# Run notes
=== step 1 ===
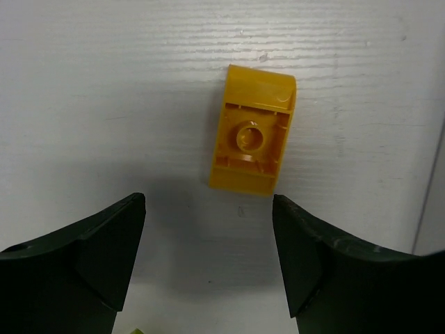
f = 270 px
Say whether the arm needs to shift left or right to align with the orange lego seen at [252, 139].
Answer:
right
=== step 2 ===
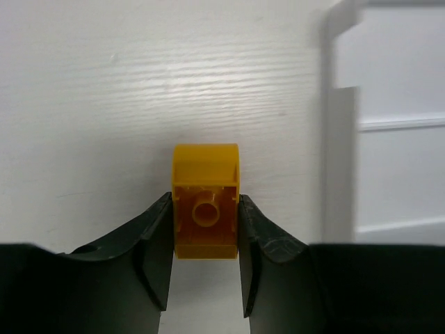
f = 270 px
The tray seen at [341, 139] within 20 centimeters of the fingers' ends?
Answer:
yes
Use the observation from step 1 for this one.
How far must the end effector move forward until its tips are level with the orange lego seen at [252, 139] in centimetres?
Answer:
1.3 centimeters
